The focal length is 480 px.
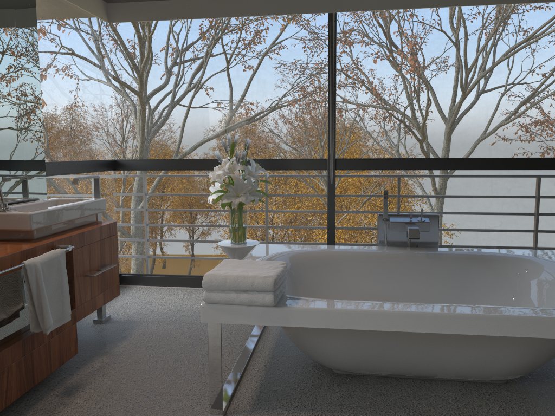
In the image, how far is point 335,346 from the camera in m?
2.26

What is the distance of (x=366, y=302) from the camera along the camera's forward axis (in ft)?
6.66

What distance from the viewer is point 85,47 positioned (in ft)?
18.8

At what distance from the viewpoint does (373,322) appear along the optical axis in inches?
76.1

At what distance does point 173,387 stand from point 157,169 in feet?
6.85

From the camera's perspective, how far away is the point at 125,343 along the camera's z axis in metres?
2.89

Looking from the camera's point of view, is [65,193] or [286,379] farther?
[65,193]

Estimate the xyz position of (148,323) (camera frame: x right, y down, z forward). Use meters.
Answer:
(-0.86, 0.81, 3.22)

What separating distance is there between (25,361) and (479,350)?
205cm

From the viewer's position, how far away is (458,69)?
15.9m

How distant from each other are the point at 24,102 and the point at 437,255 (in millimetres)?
2679

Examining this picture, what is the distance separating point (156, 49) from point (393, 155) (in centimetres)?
1369

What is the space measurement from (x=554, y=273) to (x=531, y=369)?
0.66 m

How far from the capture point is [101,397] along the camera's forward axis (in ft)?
7.38

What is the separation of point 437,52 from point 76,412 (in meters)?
4.93

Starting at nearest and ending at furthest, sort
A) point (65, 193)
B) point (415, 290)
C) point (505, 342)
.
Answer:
point (505, 342)
point (415, 290)
point (65, 193)

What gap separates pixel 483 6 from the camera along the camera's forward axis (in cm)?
538

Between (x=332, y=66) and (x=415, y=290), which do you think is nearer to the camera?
(x=415, y=290)

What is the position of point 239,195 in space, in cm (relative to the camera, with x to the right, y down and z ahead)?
(-26, -5, 328)

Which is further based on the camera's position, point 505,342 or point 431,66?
point 431,66

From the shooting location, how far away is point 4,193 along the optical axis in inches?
106

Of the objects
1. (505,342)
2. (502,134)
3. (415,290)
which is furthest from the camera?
(502,134)

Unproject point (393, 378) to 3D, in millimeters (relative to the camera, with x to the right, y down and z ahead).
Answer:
(585, 884, 2417)
